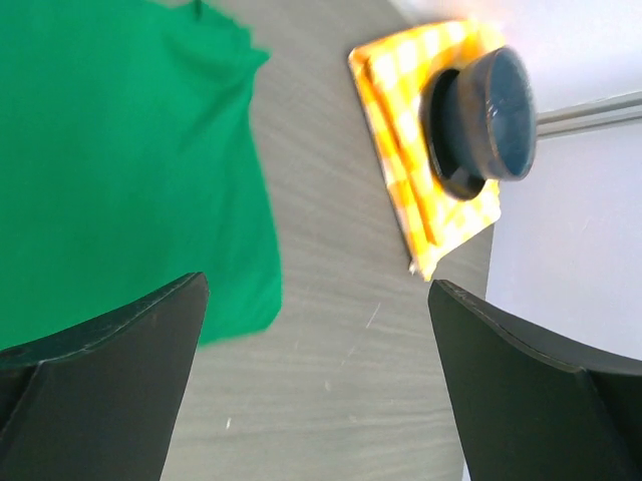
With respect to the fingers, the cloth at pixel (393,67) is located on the right.
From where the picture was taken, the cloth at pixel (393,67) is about 36 cm away.
